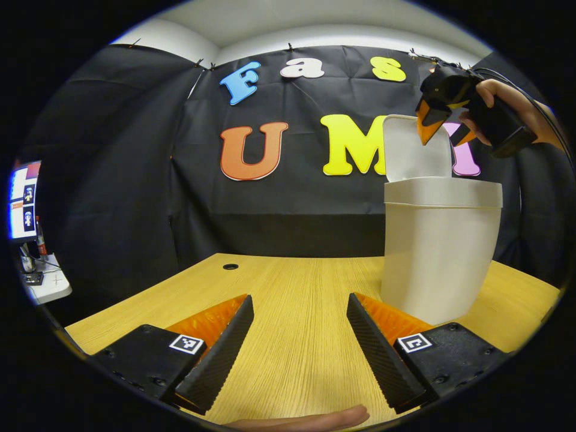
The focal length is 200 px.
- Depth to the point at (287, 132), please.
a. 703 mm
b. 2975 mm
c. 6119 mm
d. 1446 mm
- a
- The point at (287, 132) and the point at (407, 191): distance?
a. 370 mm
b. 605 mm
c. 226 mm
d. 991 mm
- b
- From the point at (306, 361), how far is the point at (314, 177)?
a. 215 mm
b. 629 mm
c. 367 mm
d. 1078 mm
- b
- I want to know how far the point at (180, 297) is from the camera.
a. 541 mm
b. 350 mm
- b
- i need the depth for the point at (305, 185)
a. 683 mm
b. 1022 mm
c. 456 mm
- a
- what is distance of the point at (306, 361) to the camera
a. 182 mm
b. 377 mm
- a
